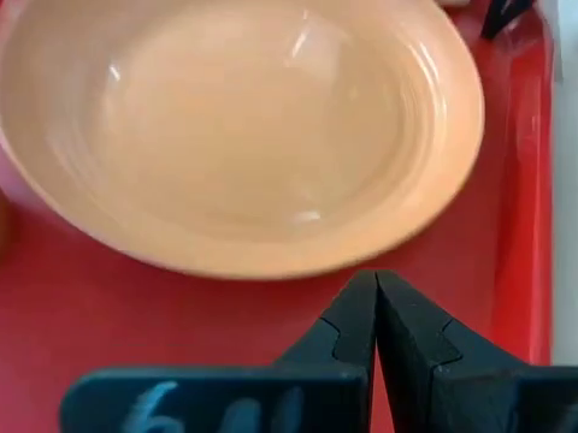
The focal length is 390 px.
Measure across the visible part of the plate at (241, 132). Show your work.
Physical span ≈ 22.8 cm
Edges: (0, 139), (479, 139)
Apparent span = 479 - 0 = 479 px
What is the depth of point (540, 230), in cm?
21.2
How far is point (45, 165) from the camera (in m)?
0.176
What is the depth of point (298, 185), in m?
0.215
